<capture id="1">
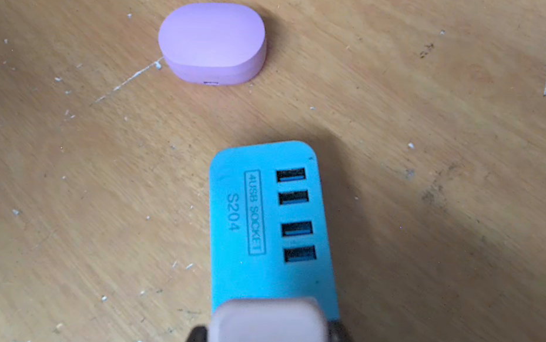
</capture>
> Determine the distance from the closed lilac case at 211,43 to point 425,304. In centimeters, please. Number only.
15.8
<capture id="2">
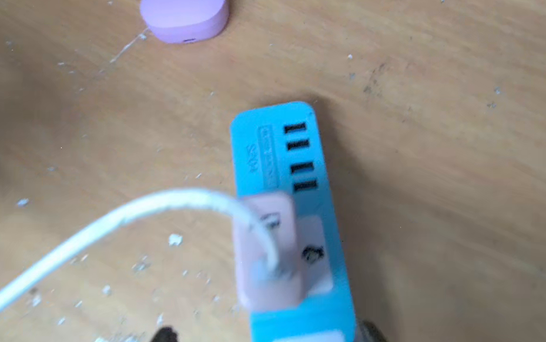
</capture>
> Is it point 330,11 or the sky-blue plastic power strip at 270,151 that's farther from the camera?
point 330,11
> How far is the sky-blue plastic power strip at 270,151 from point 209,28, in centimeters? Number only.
10.7
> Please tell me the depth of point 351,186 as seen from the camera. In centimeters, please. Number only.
24.0
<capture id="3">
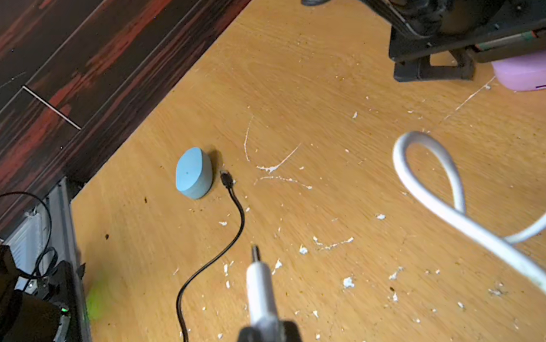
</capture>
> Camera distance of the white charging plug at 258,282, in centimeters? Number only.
11.0
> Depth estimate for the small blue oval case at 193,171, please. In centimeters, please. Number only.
44.5
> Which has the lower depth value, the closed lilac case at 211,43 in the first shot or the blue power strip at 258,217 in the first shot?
blue power strip
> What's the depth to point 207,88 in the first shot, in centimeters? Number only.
22.7
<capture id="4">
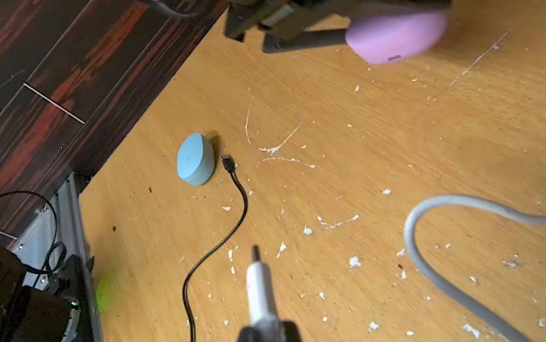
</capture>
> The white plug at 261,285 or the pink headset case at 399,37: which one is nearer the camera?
white plug
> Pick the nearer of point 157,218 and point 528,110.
point 528,110
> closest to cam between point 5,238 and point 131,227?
point 131,227
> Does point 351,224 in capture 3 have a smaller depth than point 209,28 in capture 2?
No.
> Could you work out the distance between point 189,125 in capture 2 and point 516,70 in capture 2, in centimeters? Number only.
21.7
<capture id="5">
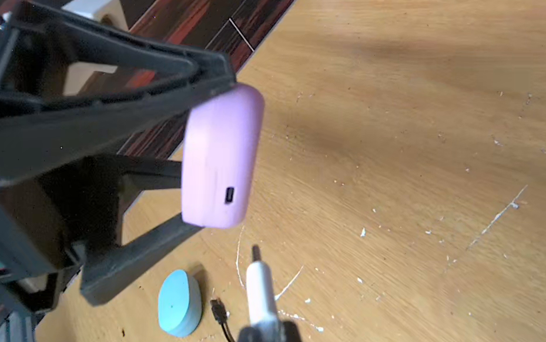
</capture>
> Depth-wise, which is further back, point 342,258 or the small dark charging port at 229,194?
point 342,258
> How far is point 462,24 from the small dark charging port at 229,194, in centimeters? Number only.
37.7
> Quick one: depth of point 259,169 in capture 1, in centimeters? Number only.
17.6
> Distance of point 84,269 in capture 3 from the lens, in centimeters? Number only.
51.0
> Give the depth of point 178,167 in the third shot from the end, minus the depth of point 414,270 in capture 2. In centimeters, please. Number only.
24.2
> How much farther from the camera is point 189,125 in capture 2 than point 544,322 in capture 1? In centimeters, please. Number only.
7.4
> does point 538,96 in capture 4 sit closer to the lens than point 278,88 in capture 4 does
Yes.
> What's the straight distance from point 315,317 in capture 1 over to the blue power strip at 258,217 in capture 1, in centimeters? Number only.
8.3
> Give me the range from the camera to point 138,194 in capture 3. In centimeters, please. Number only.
53.0
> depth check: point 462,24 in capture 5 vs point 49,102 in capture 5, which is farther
point 462,24 in capture 5
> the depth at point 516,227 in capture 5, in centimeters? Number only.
28.4
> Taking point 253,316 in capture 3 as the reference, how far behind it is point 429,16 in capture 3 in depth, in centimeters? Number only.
10.8
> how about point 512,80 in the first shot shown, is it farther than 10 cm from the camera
Yes.
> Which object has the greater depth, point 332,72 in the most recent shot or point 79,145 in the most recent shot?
point 332,72 in the most recent shot
